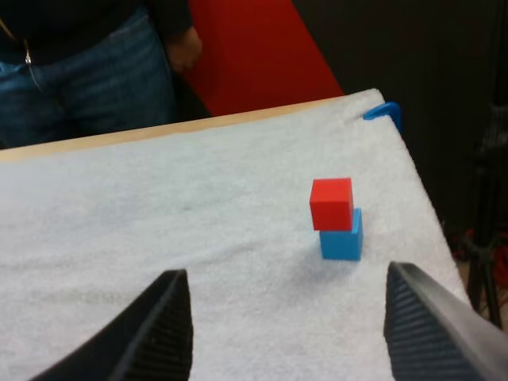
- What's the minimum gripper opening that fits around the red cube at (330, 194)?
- 4.0 centimetres
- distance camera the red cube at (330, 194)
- 47.7 centimetres
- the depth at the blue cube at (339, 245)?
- 49.9 centimetres
